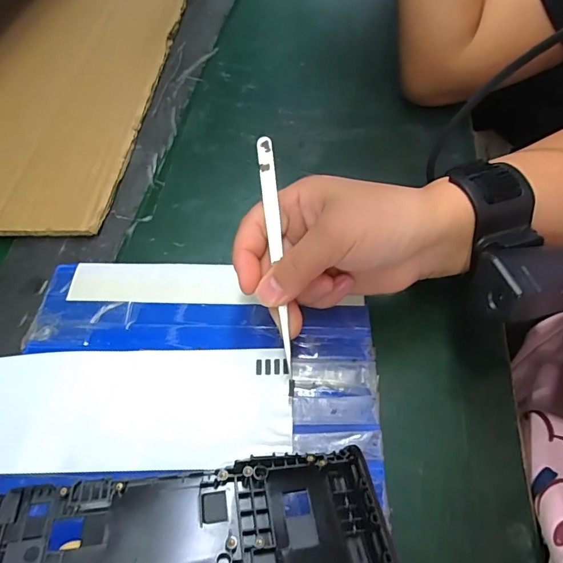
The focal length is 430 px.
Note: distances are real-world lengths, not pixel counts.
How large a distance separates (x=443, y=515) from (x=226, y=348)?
14.3 cm

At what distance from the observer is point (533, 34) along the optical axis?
1.051 feet

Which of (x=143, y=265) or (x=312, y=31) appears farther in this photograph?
(x=312, y=31)

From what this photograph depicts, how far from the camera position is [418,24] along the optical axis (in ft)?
1.106

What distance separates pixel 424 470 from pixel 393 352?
0.218ft

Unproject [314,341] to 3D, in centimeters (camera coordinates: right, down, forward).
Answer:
(2.0, 3.6, 26.1)

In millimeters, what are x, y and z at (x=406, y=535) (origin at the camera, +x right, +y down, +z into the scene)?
(62, 125, 213)

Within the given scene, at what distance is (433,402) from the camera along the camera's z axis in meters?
0.250

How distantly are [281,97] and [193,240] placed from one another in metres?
0.185

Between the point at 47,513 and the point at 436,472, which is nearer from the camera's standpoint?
the point at 47,513

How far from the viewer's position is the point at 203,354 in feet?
0.833

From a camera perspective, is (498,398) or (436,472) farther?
(498,398)

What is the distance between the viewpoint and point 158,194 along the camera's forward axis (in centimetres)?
33.9

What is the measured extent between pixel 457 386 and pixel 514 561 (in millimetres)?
87

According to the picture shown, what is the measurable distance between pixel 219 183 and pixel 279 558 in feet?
0.876

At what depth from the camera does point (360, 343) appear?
26.0 cm

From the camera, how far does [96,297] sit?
0.915 ft

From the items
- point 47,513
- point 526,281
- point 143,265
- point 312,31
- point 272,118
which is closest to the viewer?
point 47,513

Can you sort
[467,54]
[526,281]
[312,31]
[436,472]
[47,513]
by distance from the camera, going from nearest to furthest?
[47,513] → [526,281] → [436,472] → [467,54] → [312,31]

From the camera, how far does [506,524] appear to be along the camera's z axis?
215 mm

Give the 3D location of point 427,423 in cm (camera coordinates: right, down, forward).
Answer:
(8.2, 7.9, 24.3)

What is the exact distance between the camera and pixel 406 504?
0.724 ft

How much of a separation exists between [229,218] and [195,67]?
0.666 ft
